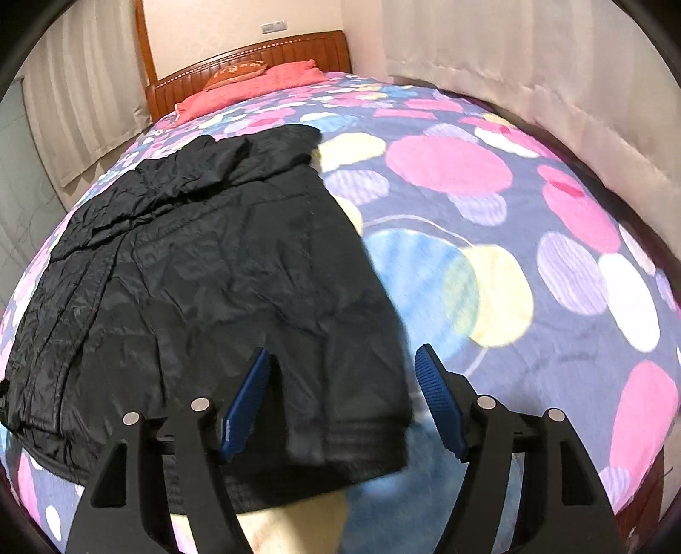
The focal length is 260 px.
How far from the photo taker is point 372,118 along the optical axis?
42.0cm

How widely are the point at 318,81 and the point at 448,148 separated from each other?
1162 mm

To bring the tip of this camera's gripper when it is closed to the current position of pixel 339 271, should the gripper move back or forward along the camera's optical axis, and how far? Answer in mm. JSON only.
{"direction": "forward", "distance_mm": 31}

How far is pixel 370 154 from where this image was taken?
0.991 ft

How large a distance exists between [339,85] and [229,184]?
1000 mm

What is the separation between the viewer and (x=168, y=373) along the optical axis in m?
0.116

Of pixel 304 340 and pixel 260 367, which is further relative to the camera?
pixel 304 340

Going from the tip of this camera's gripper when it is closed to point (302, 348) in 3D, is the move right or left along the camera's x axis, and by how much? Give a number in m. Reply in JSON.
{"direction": "left", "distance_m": 0.023}

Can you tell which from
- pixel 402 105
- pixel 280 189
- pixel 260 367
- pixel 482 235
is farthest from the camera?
pixel 402 105

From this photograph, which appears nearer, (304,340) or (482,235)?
(304,340)

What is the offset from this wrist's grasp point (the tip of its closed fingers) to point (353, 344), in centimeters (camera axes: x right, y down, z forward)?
(0.3, -0.7, 0.3)

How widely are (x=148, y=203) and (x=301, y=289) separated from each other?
26.9 centimetres

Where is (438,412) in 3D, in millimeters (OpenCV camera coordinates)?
(34, 45, 83)

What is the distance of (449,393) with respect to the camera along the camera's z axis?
0.255 ft

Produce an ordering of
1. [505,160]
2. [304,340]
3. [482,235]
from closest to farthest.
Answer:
[304,340] < [482,235] < [505,160]

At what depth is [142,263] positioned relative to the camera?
7.28 inches

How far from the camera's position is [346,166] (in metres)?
0.289

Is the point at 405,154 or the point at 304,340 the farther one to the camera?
the point at 405,154

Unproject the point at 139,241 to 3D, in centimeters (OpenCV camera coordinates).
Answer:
(-21.7, -4.8, 21.2)

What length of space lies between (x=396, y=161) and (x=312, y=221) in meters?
0.162

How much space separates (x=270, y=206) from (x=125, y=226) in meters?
0.233

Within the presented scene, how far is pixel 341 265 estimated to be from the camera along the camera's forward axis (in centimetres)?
16.3

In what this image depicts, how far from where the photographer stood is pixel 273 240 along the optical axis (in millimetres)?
178

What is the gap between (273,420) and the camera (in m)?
0.107

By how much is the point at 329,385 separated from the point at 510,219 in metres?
0.212

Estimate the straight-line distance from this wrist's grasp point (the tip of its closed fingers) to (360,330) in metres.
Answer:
0.017

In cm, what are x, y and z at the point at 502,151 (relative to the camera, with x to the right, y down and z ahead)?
(23.2, -20.0, 29.7)
